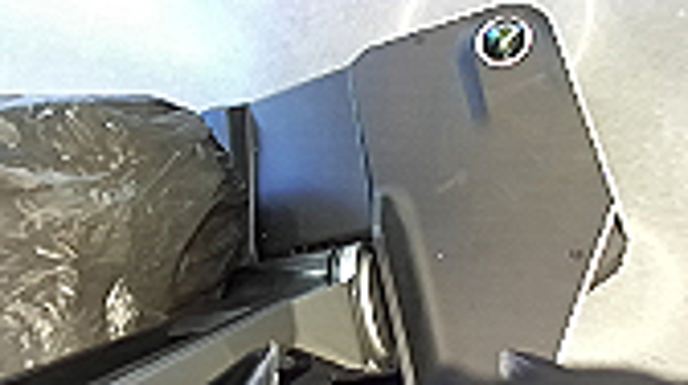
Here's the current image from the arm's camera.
Q: Say the depth of the surface at x=649, y=75. Measure in cm.
A: 57.7 centimetres
Q: Tell me which of the surface at x=329, y=341 and the surface at x=288, y=239 sits nearer to the lens.
A: The surface at x=329, y=341
Q: Which of the surface at x=215, y=210 and the surface at x=391, y=96 is at the front, depth-wise?
A: The surface at x=215, y=210
Q: From where this photo was taken, how far away is the surface at x=243, y=38 (cm)?
A: 83.7 centimetres
Q: Quick sanity check: the surface at x=341, y=153 more than 93 centimetres out from the camera? True or false?
A: False
Q: Find the distance between the surface at x=341, y=153 and the surface at x=329, y=341. Measure in cm.
A: 23.6 centimetres
